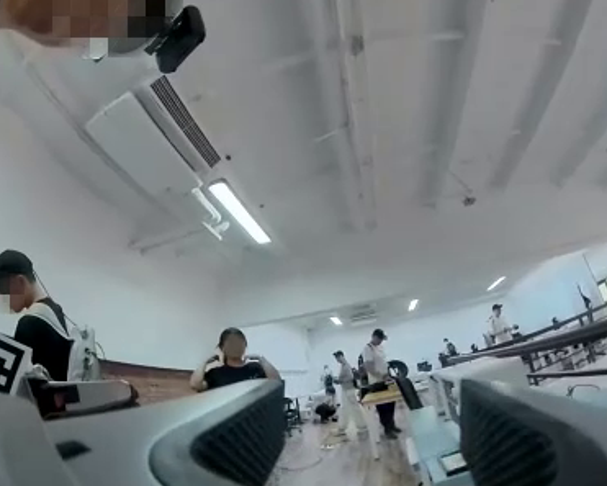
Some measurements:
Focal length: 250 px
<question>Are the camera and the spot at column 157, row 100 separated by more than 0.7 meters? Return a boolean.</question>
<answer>true</answer>
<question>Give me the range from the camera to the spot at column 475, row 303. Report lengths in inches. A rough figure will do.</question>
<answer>182 inches</answer>
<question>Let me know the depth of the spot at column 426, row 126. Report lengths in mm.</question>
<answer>2651 millimeters</answer>
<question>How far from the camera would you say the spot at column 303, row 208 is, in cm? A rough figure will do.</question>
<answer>363 centimeters</answer>
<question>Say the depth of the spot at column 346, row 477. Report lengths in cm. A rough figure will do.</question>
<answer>194 centimeters</answer>
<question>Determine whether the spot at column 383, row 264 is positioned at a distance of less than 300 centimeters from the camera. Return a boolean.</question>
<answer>false</answer>
